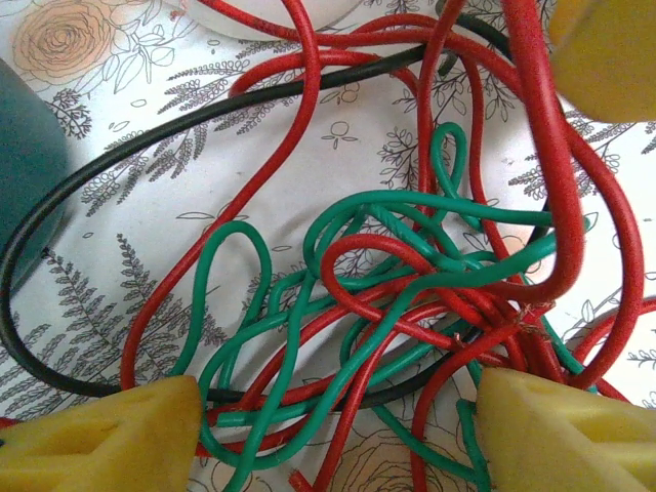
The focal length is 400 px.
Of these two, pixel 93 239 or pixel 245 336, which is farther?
pixel 93 239

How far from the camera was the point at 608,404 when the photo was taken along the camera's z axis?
7.1cm

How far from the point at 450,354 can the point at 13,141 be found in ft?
0.40

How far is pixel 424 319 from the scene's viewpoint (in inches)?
4.18

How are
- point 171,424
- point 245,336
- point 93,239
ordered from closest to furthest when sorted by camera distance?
1. point 171,424
2. point 245,336
3. point 93,239

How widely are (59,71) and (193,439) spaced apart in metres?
0.14

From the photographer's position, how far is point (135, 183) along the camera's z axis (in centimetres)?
12.8

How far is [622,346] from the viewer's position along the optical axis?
3.03 inches

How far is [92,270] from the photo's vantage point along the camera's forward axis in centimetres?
12.1

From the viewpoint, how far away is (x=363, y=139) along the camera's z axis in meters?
0.13

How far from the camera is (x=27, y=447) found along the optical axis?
0.06 meters

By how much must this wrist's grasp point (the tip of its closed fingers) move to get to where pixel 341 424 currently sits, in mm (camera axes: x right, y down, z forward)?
(1, 8, 0)

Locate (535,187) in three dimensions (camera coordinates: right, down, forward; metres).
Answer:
(0.061, -0.018, 0.119)

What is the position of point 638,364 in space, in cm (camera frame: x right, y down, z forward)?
(8.0, 3.1, 10.3)

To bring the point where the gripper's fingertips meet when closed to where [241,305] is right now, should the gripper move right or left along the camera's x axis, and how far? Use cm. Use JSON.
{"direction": "left", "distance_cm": 2.8}

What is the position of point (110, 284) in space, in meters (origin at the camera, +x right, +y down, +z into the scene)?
(-0.066, 0.011, 0.119)

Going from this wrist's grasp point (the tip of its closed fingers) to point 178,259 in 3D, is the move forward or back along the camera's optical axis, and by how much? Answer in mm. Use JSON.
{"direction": "forward", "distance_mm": 26}

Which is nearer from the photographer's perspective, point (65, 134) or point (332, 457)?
point (332, 457)

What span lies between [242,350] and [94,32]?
132 mm

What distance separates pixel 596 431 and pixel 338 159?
9.3 centimetres

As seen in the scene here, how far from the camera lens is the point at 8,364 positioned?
0.374ft

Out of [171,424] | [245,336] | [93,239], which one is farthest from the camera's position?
[93,239]

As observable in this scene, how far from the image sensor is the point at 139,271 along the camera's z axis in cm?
12.0

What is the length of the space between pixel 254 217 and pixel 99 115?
6.9cm

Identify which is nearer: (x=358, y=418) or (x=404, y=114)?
(x=358, y=418)

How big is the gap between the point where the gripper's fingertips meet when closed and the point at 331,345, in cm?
1.7
